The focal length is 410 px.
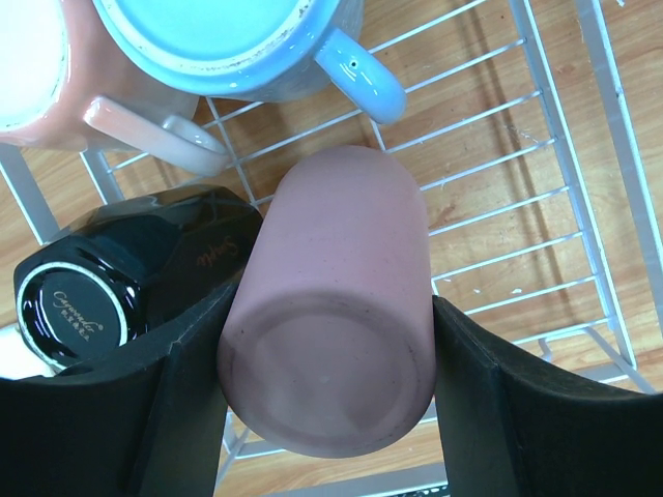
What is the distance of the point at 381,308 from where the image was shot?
10.3 cm

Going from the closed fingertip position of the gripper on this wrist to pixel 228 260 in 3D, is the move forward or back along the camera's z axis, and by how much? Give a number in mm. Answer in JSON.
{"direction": "forward", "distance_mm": 38}

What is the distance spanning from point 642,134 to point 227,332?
10.50 inches

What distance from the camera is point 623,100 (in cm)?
14.4

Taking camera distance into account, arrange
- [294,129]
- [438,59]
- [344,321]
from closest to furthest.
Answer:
[344,321] < [438,59] < [294,129]

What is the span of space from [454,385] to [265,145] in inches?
8.66

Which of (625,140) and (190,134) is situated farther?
(190,134)

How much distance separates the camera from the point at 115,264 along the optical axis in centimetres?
14.0

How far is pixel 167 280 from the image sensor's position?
5.83 inches

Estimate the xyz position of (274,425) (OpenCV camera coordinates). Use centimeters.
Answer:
(-1.8, 5.0, 11.6)

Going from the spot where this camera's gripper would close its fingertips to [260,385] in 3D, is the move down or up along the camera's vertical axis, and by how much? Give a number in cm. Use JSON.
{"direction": "down", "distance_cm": 1.8}

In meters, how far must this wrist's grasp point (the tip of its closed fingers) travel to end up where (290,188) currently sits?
0.047

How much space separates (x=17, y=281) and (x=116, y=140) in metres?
0.079

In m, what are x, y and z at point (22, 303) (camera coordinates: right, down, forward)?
(-0.115, 0.019, 0.146)

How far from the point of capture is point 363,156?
0.171 m

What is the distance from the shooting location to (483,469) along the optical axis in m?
0.085

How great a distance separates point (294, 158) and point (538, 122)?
15.7 cm

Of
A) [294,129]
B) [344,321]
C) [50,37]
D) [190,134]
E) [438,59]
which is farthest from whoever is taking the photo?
[294,129]

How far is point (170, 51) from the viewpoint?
0.480ft

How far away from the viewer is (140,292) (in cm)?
14.0

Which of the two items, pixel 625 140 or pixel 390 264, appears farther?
pixel 625 140

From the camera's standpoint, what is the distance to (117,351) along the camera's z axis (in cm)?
8.7

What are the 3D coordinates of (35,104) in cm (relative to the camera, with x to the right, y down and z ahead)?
(-11.8, -5.8, 15.6)

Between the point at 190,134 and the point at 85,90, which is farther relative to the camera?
the point at 190,134

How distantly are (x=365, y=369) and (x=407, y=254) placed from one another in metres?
0.039

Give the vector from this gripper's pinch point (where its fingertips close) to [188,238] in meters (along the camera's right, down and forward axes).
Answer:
(-0.061, -0.024, 0.018)

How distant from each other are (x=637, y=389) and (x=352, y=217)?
26.6cm
